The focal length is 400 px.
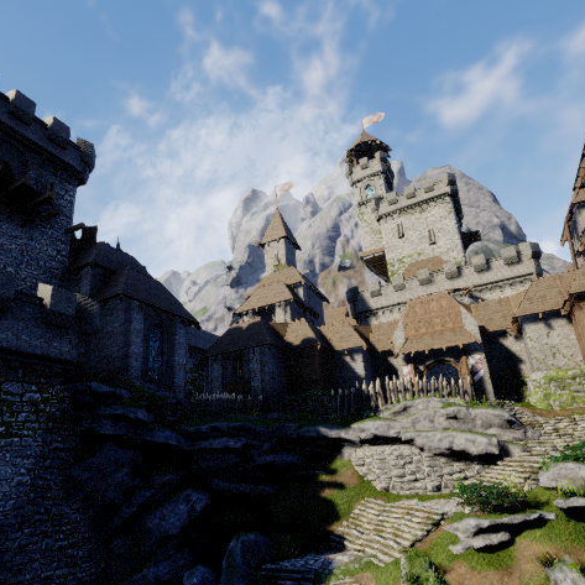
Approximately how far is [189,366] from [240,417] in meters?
24.0

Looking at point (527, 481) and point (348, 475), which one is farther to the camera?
point (348, 475)

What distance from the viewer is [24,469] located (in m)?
16.1

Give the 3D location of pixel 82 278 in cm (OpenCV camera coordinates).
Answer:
(-1401, -84, 2575)

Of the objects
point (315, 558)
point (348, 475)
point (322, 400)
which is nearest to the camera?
point (315, 558)

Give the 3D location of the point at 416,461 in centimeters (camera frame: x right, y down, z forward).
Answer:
(694, 961, 2196)

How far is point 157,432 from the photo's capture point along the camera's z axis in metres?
20.8

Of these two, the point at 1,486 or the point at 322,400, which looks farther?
the point at 322,400

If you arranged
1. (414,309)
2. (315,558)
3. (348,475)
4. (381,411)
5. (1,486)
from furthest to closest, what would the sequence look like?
(414,309)
(381,411)
(348,475)
(315,558)
(1,486)

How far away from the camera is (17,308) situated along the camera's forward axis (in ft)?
57.2

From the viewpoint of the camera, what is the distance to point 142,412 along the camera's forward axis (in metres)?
20.5

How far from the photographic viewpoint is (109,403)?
766 inches

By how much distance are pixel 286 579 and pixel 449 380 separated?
33.7 m

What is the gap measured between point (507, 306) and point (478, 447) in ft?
55.6

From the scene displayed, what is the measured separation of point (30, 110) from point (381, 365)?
1306 inches

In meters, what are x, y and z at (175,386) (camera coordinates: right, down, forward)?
(-7.75, 6.24, 25.21)

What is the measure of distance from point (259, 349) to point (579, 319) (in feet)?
71.8

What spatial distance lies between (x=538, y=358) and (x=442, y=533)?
17.6 metres

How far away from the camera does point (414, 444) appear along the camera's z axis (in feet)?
74.0

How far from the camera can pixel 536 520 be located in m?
14.3

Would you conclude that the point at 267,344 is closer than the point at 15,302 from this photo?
No

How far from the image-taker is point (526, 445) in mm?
20830

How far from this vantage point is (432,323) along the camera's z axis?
32.6 metres
